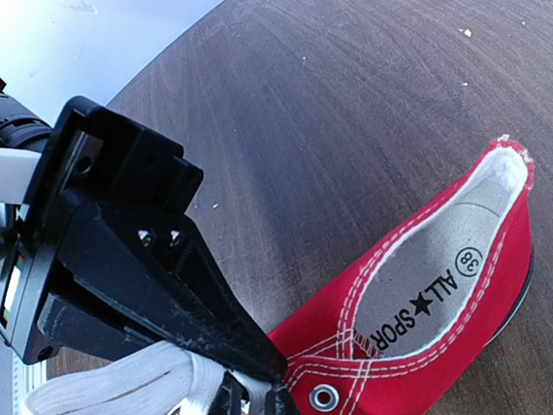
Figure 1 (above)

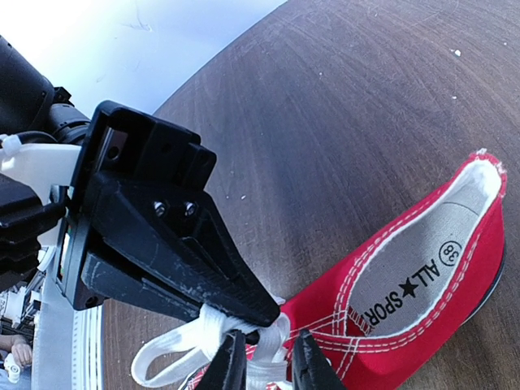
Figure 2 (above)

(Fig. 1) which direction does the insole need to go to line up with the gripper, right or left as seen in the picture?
left

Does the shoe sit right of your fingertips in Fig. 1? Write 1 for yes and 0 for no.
1

